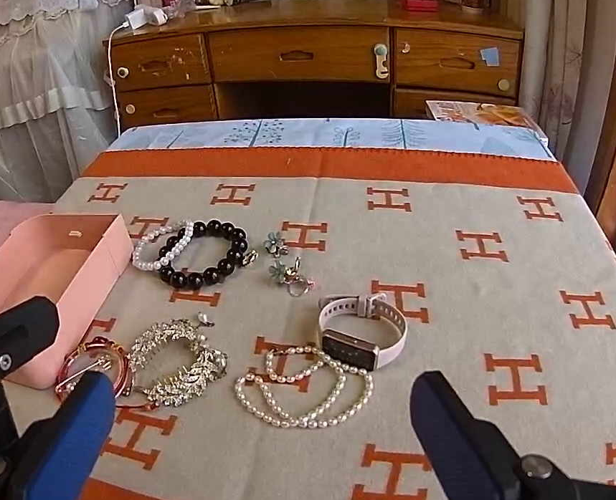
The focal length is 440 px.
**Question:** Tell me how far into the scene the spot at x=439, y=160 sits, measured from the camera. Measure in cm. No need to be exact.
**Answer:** The range from the camera to the spot at x=439, y=160 is 53 centimetres.

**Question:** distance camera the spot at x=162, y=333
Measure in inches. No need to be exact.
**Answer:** The distance from the camera to the spot at x=162, y=333 is 13 inches.

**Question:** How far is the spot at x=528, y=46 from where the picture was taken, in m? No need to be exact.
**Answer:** The depth of the spot at x=528, y=46 is 0.91 metres.

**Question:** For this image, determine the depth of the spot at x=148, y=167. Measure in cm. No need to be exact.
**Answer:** The range from the camera to the spot at x=148, y=167 is 56 centimetres.

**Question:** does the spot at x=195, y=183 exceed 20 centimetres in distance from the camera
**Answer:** Yep

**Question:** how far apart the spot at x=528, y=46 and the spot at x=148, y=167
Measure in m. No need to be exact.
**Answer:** Straight-line distance, the spot at x=528, y=46 to the spot at x=148, y=167: 0.93 metres.

